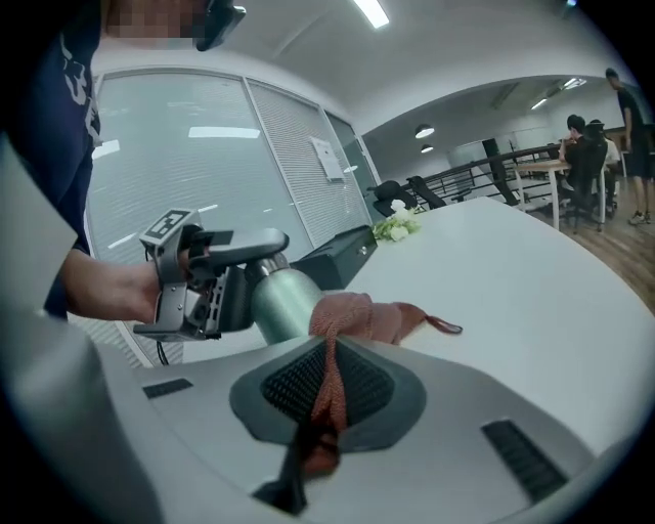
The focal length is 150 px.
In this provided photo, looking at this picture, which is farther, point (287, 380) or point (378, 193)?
point (378, 193)

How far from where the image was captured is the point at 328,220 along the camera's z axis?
129.2 centimetres

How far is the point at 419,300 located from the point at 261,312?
0.648 ft

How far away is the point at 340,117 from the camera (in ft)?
6.436

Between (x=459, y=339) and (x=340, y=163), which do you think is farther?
(x=340, y=163)

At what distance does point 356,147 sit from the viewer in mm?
2282

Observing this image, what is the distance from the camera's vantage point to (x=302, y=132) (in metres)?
1.236

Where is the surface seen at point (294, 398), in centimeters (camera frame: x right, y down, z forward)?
(-2.1, 7.9, 7.0)

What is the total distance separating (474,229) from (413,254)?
0.585 ft

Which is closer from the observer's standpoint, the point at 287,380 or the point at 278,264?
the point at 287,380

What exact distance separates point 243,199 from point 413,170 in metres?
4.780

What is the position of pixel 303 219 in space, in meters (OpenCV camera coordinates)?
(-0.196, -0.295, 1.083)

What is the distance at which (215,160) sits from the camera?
2.146ft

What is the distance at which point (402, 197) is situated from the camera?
1245 mm

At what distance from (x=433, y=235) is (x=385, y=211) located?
0.773 metres

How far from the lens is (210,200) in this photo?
0.637 meters

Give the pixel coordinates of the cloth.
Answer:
[357, 316]

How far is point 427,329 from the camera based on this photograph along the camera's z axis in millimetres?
147
